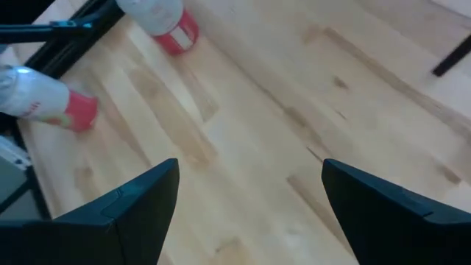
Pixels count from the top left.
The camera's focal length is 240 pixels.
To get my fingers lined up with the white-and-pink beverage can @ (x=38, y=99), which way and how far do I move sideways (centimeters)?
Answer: left by 26.7
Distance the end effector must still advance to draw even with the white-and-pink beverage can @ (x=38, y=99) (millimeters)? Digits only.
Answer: 210
